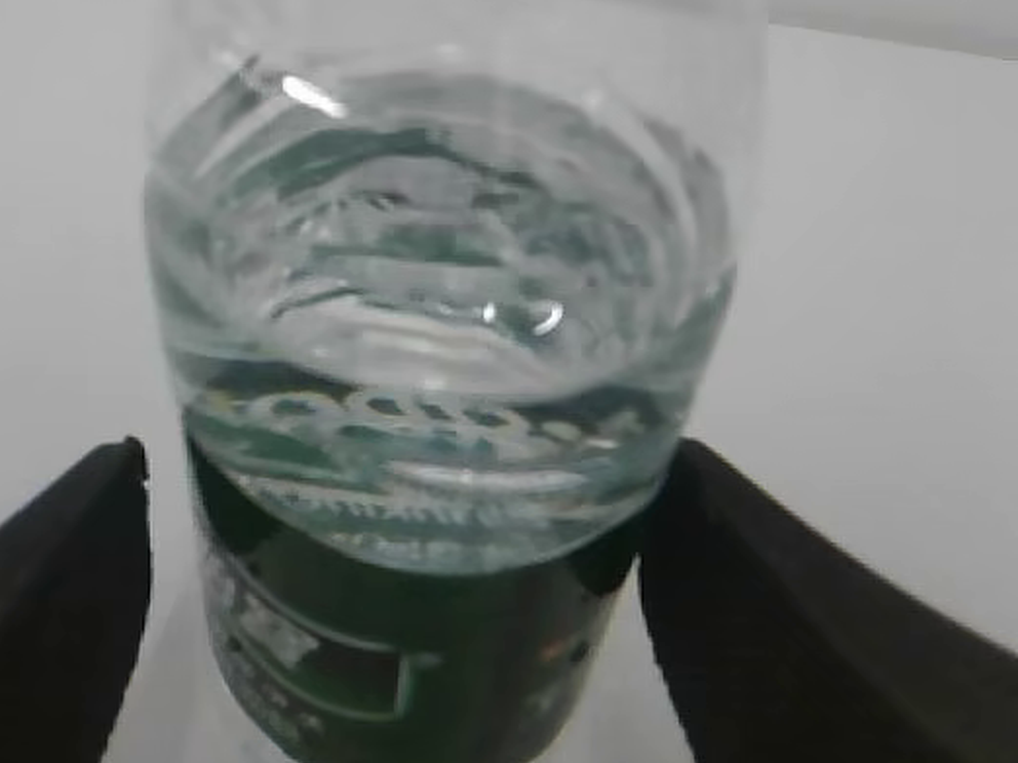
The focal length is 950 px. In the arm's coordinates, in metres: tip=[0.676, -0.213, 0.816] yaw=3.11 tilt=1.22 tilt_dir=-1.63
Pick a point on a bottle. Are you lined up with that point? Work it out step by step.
Bottle: pixel (457, 88)
Going straight down, the gripper lands at: (358, 683)
Gap right in the picture ≈ 0.032 m
Gap up in the picture ≈ 0.202 m
Picture right, in the arm's axes = (cos(yaw), sin(yaw)) = (cos(3.11), sin(3.11)) = (-1.000, 0.032)
Picture up, in the arm's axes = (-sin(yaw), cos(yaw)) = (-0.032, -1.000)
Move = gap right × picture right + gap up × picture up = 0.032 × (-1.000, 0.032) + 0.202 × (-0.032, -1.000) = (-0.038, -0.201) m
Target = tip + move = (0.676, -0.213) + (-0.038, -0.201) = (0.638, -0.414) m
Distance to move = √((-0.038)² + (-0.201)²) = 0.205 m
Lined up (within 0.02 m)? 0.205 ≥ 0.02, so no
